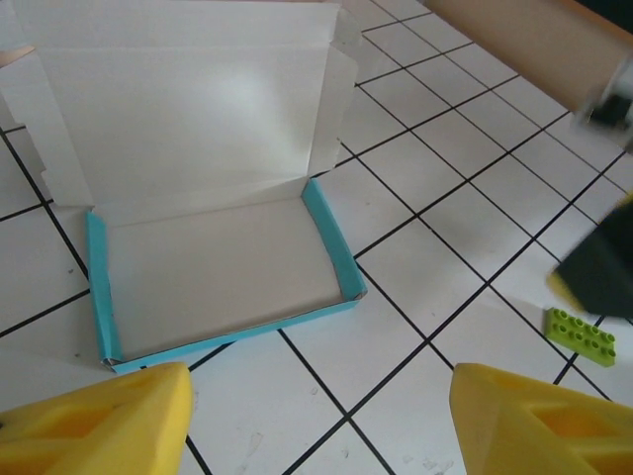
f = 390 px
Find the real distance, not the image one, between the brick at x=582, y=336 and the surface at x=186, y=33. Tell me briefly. distance from the brick at x=582, y=336 to the surface at x=186, y=33 is roughly 41.8 cm
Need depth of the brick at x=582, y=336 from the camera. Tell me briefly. The distance from the camera to the brick at x=582, y=336 is 36.4 cm.
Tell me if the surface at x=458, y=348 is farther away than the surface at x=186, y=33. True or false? true
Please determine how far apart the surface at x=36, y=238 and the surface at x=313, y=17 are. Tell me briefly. Straight-line distance, the surface at x=36, y=238 to the surface at x=313, y=17: 28.4 cm.
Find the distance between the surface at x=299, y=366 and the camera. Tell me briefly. The distance from the camera to the surface at x=299, y=366 is 31.1 cm.
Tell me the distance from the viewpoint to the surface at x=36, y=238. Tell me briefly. The z-distance from the camera to the surface at x=36, y=238 is 32.5 cm.
